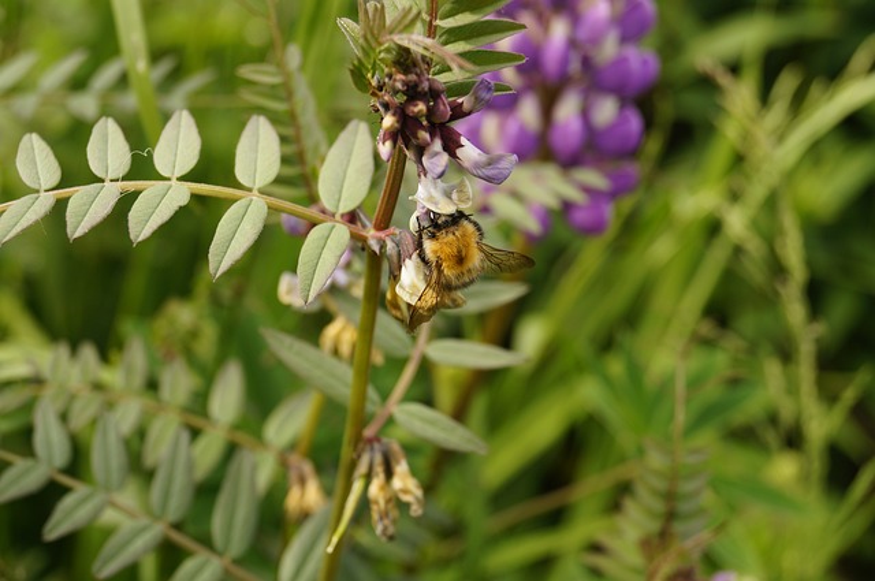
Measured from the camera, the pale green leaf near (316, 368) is 256 mm away.
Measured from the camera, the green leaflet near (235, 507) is 273 mm away.
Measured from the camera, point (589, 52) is 374 mm away.
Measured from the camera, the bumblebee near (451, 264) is 227 mm away.
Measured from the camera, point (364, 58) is 208 mm away.
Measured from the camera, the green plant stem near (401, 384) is 263 mm away.
